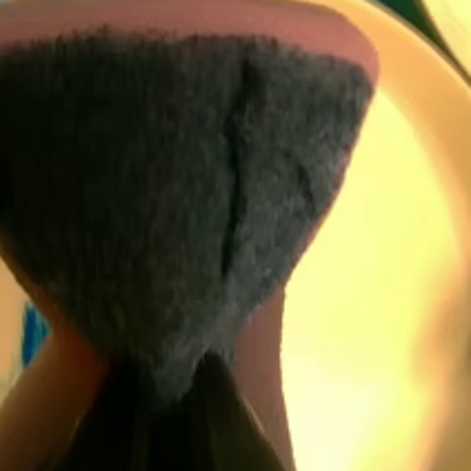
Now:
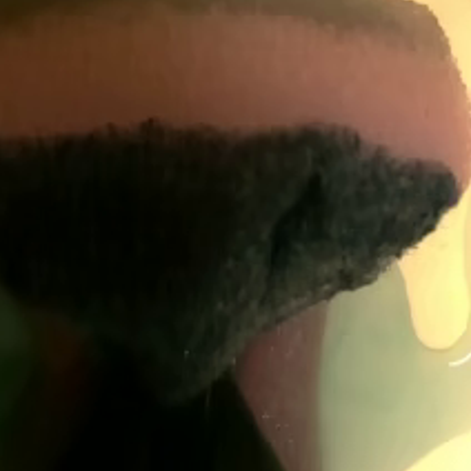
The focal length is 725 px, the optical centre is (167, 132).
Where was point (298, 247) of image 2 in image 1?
moved
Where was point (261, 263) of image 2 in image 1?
moved
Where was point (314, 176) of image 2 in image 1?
moved
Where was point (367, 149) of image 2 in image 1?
moved
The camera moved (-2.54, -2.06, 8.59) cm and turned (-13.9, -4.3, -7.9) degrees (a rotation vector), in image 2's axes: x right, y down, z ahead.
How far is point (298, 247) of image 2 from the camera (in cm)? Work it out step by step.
In image 1: it moved, so can't triangulate
Estimated depth ≈ 7.8 cm
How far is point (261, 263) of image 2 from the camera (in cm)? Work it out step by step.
In image 1: it moved, so can't triangulate
Estimated depth ≈ 7.7 cm
